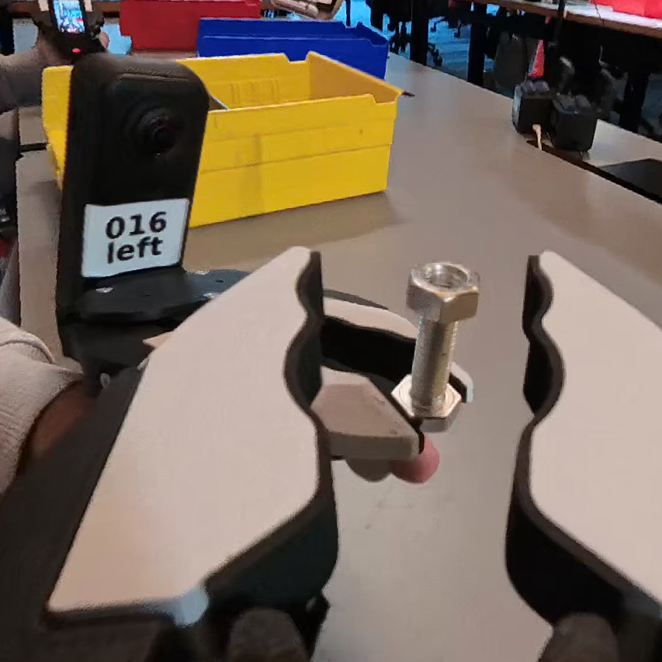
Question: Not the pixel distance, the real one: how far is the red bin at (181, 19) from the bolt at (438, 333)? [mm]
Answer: 1363 millimeters

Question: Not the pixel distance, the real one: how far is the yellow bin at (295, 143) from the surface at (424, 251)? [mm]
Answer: 151 millimeters

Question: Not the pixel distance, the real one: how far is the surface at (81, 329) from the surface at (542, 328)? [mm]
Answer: 168 millimeters

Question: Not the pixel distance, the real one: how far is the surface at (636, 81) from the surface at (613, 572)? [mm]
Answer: 2827 millimeters

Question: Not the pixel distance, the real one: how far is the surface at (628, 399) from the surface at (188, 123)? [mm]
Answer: 201 millimeters

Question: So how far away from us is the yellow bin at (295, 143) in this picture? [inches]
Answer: 21.9 inches

